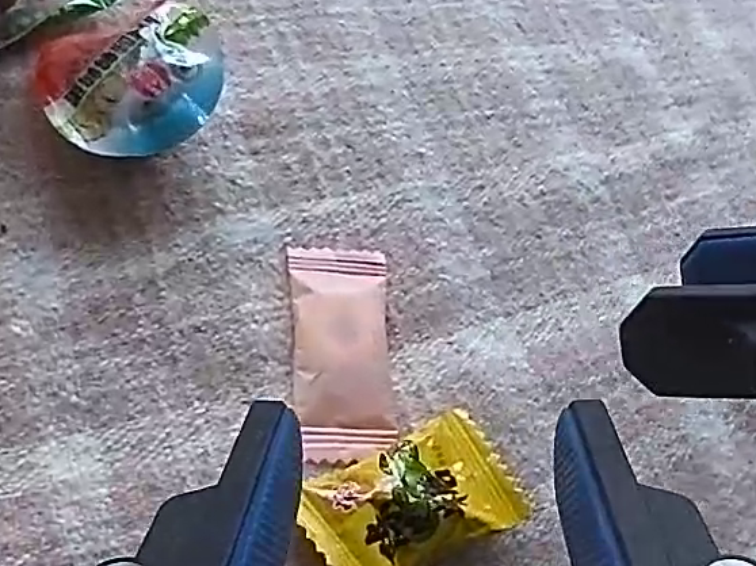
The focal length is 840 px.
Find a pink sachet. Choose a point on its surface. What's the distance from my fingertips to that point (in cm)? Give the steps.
Where the fingertips would meet: pixel (430, 427), depth ≈ 13.1 cm
Pink sachet: pixel (338, 290), depth ≈ 17.7 cm
Forward = object depth - fingertip depth = 17.7 - 13.1 = 4.6 cm
Right of the fingertips ≈ -2.0 cm
Down from the fingertips ≈ -1.8 cm
Total distance = √(forward² + right² + down²) = √(4.6² + (-2.0)² + (-1.8)²) = 5.3 cm
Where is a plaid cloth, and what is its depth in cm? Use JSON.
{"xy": [533, 39], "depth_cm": 25.1}
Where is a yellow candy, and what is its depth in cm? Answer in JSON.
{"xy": [382, 516], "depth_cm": 14.7}
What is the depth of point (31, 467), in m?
0.136
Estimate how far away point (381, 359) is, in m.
0.173
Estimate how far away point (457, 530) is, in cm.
15.3
